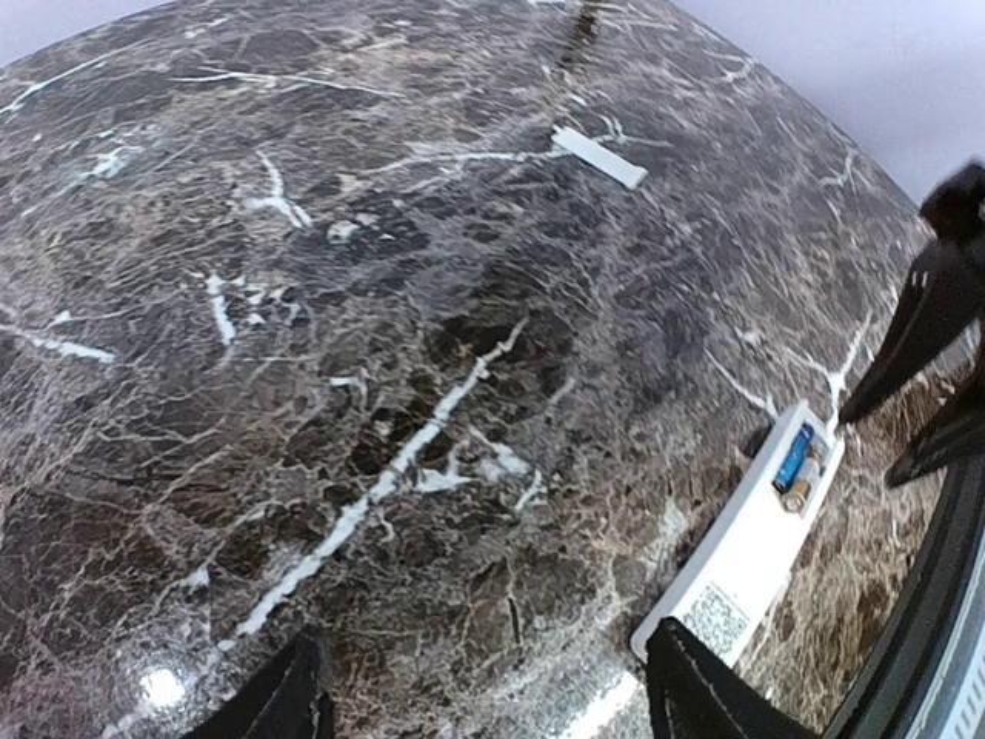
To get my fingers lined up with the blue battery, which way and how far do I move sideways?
0.143m to the right.
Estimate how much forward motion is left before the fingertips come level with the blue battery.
0.117m.
